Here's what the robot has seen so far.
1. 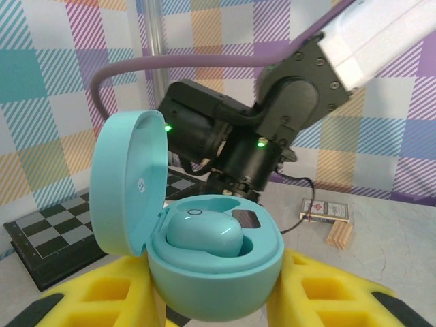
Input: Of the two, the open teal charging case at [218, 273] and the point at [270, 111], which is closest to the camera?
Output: The open teal charging case at [218, 273] is nearer the lens.
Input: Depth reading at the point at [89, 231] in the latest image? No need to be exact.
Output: Estimated at 46 cm.
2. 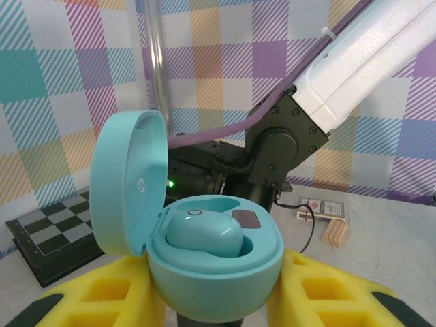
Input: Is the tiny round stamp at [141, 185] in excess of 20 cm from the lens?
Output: nope
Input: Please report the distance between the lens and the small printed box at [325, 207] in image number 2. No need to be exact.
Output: The small printed box at [325, 207] in image number 2 sits about 53 cm away.
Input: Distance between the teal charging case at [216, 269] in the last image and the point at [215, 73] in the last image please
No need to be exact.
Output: My estimate is 74 cm.
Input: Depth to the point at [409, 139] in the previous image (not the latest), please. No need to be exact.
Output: Looks like 59 cm.
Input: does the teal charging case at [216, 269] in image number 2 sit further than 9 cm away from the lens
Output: nope
